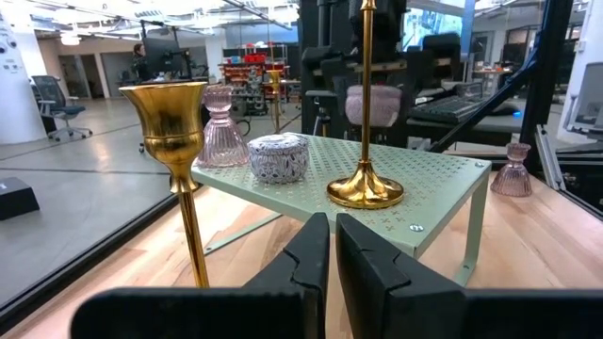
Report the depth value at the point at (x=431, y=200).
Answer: 9.9 inches
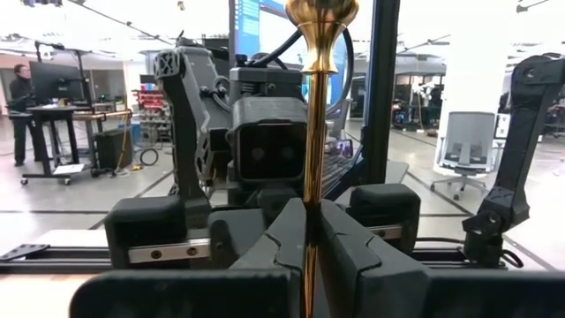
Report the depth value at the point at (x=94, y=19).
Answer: 170.8 inches
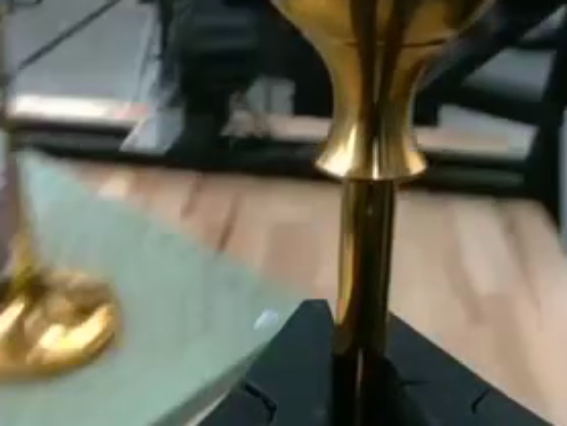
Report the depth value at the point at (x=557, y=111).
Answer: 25.3 inches
